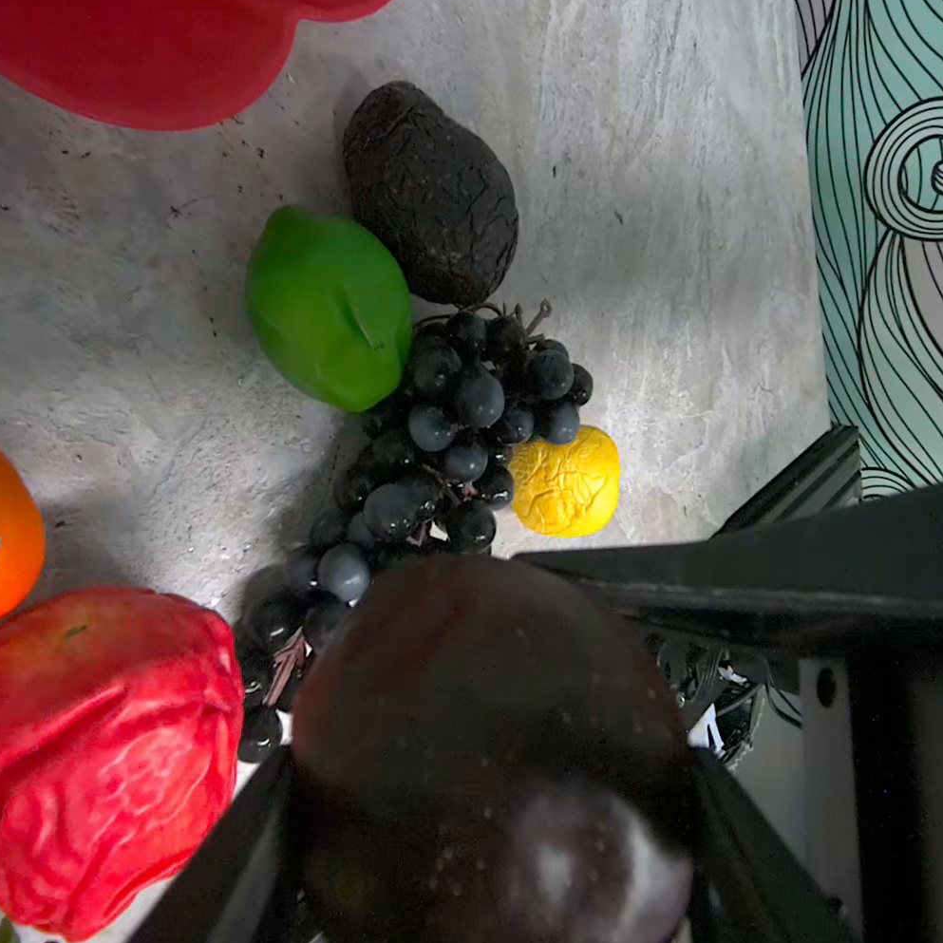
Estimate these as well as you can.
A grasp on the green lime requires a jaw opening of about 56 millimeters.
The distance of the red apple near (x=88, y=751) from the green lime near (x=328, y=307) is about 123 millimeters.
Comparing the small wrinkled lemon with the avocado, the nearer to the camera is the avocado.
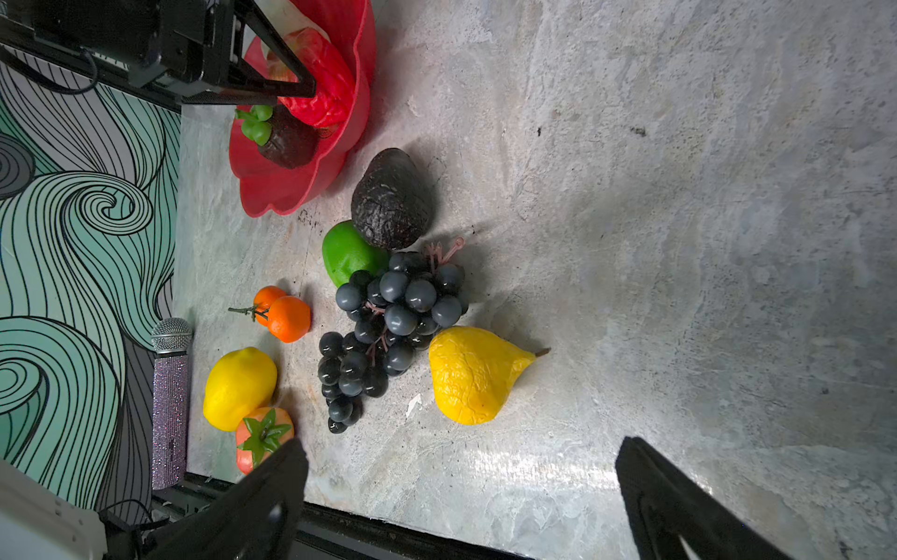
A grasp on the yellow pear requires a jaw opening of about 50 millimeters.
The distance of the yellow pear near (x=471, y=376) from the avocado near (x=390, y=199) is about 119 millimeters.
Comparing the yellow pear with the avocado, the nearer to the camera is the yellow pear.
